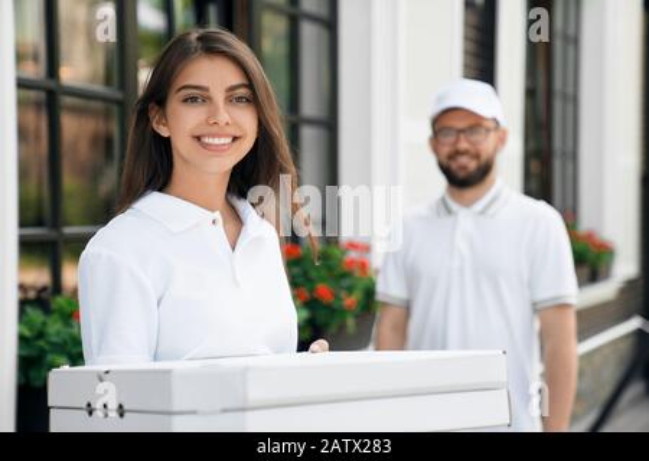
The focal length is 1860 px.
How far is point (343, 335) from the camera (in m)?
8.031
